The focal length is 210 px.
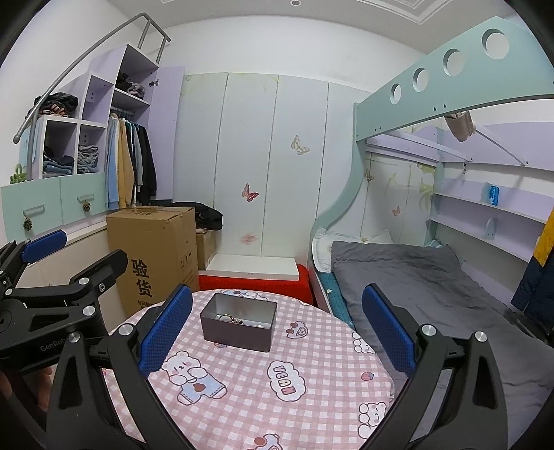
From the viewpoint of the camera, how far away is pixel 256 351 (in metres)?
0.371

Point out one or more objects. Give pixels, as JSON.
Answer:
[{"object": "jewelry", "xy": [235, 320]}]

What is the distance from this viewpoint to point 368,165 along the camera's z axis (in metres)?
1.523

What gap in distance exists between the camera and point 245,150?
1.493 meters

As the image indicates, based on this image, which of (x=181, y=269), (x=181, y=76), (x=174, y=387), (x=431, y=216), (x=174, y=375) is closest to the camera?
(x=174, y=387)

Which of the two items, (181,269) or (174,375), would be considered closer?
(174,375)

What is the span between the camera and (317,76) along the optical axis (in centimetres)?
136.1

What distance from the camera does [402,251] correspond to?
1319 millimetres

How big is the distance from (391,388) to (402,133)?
132.1 centimetres

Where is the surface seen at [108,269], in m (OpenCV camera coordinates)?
(-0.106, 0.028, 0.103)

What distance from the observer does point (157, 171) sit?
4.644 feet

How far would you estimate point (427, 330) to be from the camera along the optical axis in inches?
2.43

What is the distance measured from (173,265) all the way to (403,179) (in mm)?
1778

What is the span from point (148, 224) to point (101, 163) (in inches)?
22.65

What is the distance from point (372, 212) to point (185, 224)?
1.377m

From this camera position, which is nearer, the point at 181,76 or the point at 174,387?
the point at 174,387

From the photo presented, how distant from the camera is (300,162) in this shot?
1522 millimetres

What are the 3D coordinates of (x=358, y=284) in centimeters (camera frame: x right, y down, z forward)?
(43.8, 31.1, 105.6)
